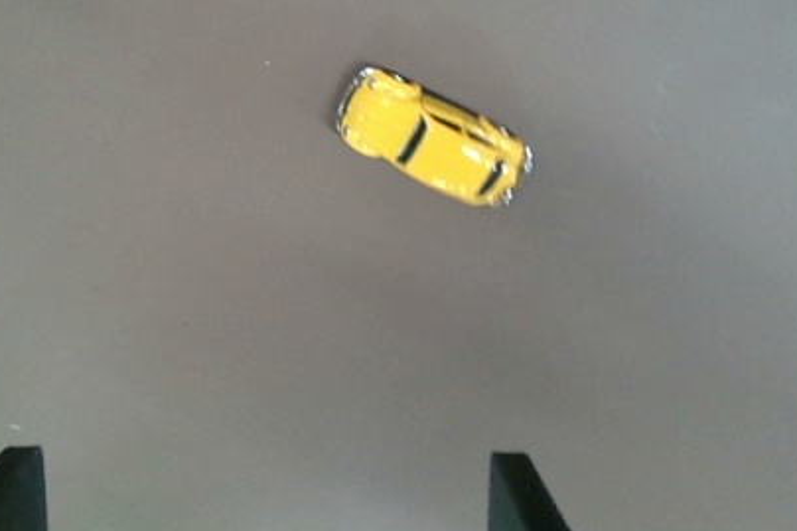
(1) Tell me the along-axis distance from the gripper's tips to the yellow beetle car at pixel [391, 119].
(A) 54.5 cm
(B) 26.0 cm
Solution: (B)
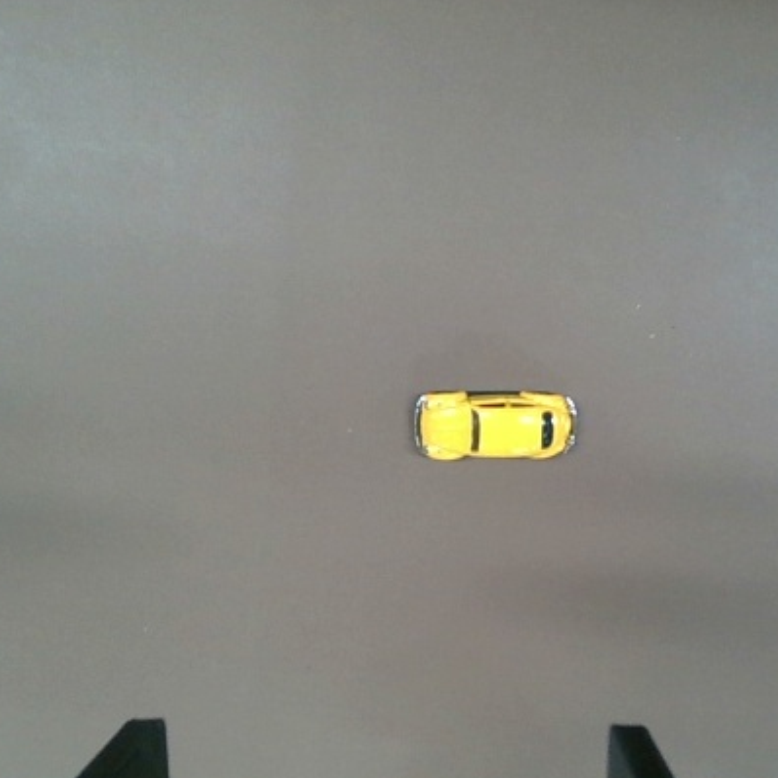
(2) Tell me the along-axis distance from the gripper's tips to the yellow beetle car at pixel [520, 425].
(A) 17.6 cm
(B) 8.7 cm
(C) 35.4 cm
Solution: (C)
